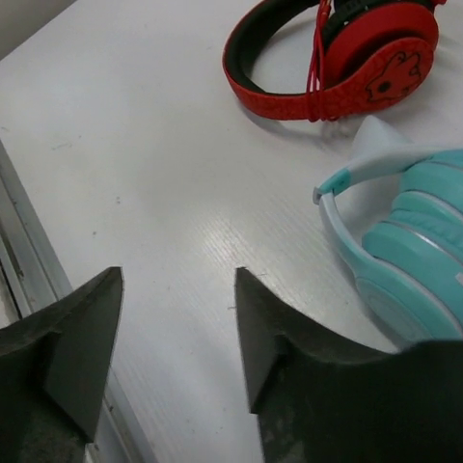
the red headphones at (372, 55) sideways distance from gripper: Right 13.4 centimeters.
lateral gap from the jaws to the big earcup at (451, 180): Right 15.3 centimeters.
forward distance from fingertips along the tool axis to the red headphones: 18.7 centimeters.
